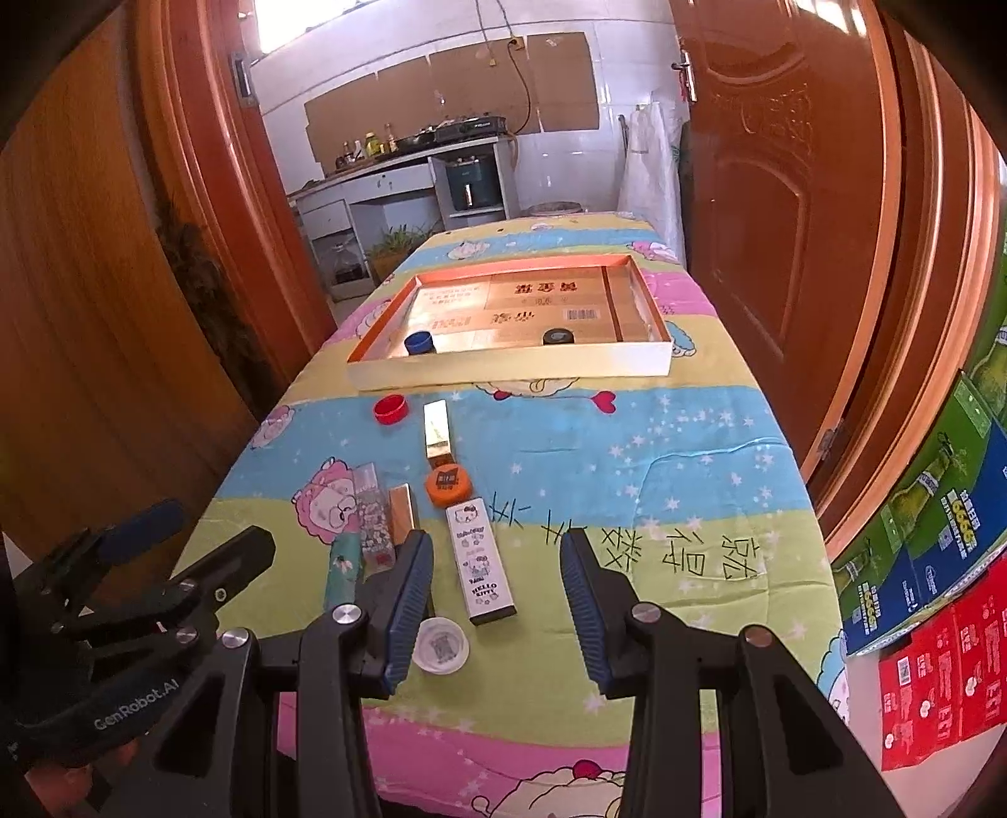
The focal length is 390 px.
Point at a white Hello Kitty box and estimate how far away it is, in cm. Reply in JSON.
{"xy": [482, 564], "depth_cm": 20.6}
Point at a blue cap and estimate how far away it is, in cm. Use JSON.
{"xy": [419, 343], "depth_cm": 39.6}
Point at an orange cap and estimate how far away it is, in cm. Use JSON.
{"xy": [449, 485], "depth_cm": 24.9}
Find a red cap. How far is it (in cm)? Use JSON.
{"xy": [392, 409], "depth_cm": 33.6}
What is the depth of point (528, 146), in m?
1.708
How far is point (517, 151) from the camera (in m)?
1.683
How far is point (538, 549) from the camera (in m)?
0.217
